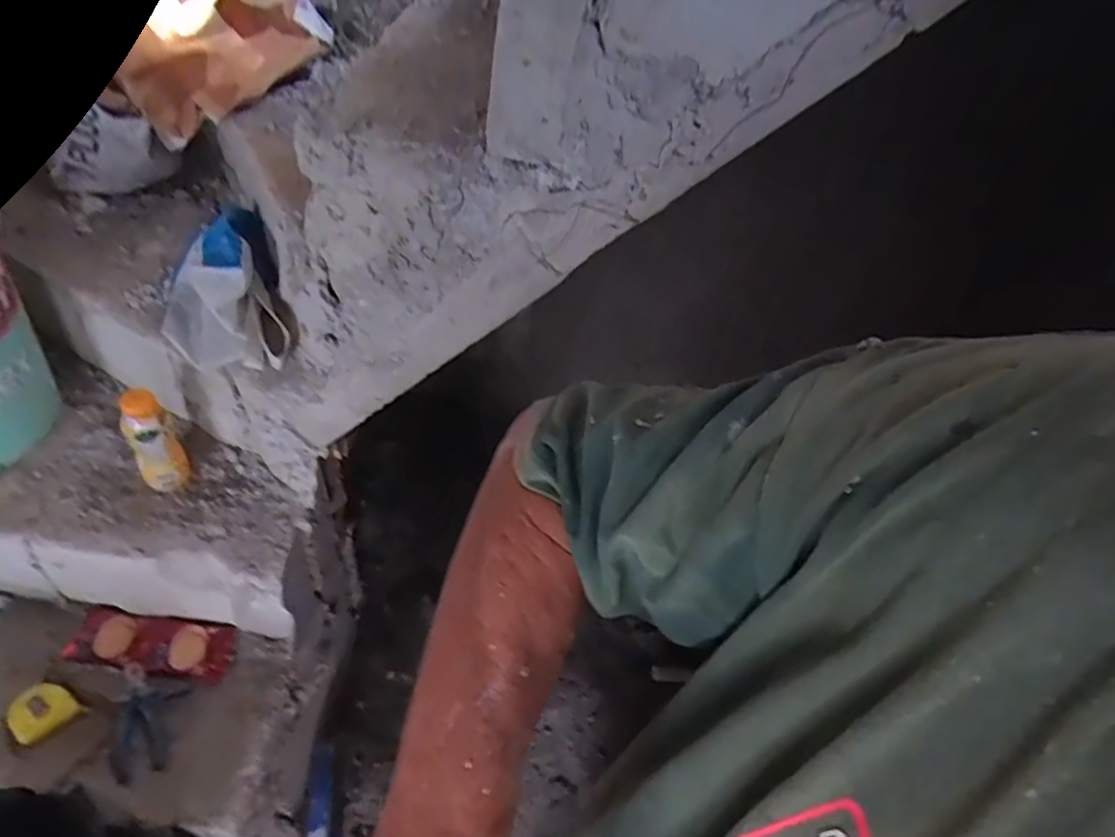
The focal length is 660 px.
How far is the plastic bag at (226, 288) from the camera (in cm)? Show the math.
Endpoints: (226, 207), (226, 365)
Physical size: about 22.9 cm
Size in the image = 365 - 207 = 158 px
Distance from the camera = focal length * physical size / size in the image = 660 * 22.9 / 158 = 95.7 cm
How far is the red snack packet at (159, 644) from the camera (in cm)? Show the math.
Endpoints: (78, 632), (234, 657)
Physical size: about 23.1 cm
Size in the image = sqrt((234 - 78)^2 + (657 - 632)^2) = 158 px
Distance from the camera = focal length * physical size / size in the image = 660 * 23.1 / 158 = 96.5 cm
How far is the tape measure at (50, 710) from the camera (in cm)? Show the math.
Endpoints: (8, 731), (69, 691)
Physical size: about 9.7 cm
Size in the image = sqrt((69 - 8)^2 + (731 - 691)^2) = 73 px
Distance from the camera = focal length * physical size / size in the image = 660 * 9.7 / 73 = 87.7 cm
